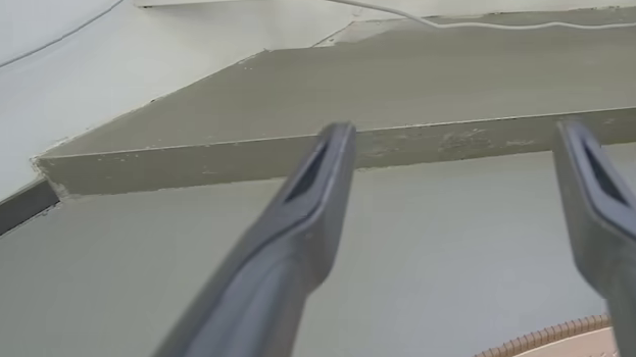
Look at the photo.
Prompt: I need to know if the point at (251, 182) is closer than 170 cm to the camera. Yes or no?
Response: Yes.

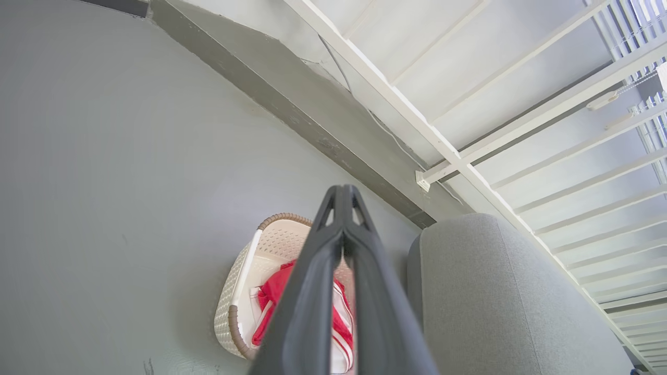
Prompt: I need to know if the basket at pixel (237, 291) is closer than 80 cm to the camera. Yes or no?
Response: Yes.

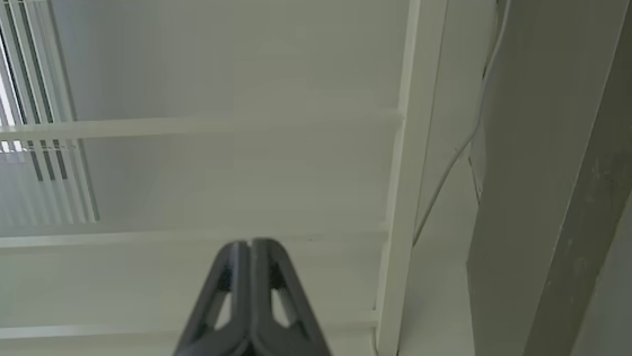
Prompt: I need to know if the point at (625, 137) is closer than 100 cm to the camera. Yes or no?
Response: Yes.

